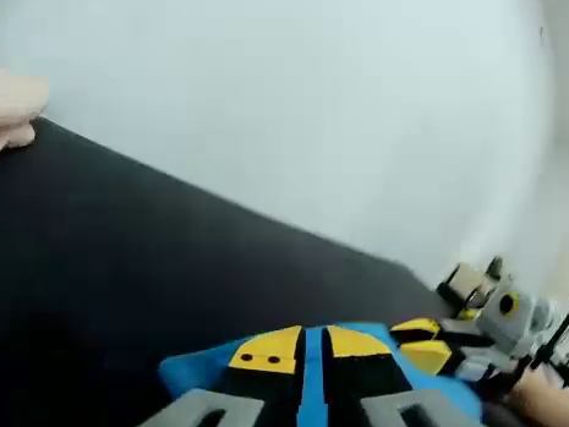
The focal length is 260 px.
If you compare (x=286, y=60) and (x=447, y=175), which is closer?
(x=286, y=60)

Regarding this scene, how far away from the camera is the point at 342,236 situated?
608mm

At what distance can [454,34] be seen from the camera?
433 millimetres

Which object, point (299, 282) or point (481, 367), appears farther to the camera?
point (299, 282)

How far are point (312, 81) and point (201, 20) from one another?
21.0 centimetres

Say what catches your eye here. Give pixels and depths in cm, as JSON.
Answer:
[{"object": "black table", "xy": [96, 250], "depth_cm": 15.8}]

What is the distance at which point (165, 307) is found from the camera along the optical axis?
0.160 m

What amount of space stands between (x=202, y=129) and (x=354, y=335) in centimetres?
36.0

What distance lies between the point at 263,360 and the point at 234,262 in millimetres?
198

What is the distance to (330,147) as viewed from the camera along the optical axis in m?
0.473

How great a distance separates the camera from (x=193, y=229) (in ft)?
0.926

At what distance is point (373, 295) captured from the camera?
0.413 metres

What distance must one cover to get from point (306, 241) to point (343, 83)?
29.9 centimetres

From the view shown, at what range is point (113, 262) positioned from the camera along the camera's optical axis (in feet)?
0.529

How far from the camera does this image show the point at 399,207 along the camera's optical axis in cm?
64.8

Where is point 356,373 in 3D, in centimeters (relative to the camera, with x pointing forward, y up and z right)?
(6.8, -5.0, 2.1)

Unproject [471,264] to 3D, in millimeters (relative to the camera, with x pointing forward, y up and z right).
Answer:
(1290, -328, 1162)

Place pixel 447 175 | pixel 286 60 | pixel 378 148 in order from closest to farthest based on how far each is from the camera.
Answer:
pixel 286 60, pixel 378 148, pixel 447 175
